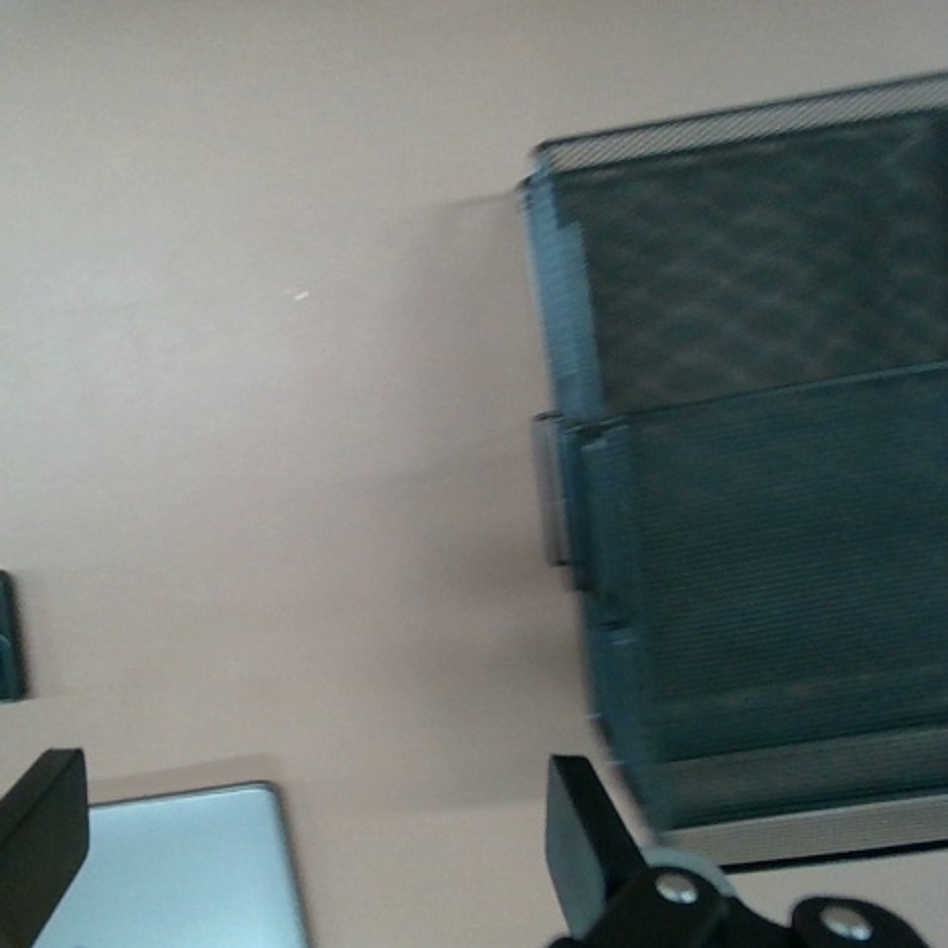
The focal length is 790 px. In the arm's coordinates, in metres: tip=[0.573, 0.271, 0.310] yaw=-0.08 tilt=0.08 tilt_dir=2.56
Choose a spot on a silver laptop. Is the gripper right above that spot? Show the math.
Silver laptop: at (183, 886)
Where the gripper would land: (388, 546)
Offset right in the picture ≈ -0.134 m
Offset up in the picture ≈ -0.222 m
Picture right, in the arm's axes = (cos(yaw), sin(yaw)) = (cos(-0.08), sin(-0.08)) = (0.997, -0.080)
Picture up, in the arm's axes = (-sin(yaw), cos(yaw)) = (0.080, 0.997)
Move = offset right · picture right + offset up · picture up = -0.134 · (0.997, -0.080) + (-0.222) · (0.080, 0.997) = (-0.151, -0.211) m
New position = tip + move = (0.573, 0.271) + (-0.151, -0.211) = (0.422, 0.060) m
Length of the move = √((-0.151)² + (-0.211)²) = 0.259 m
Lined up (within 0.02 m)? 0.259 ≥ 0.02, so no
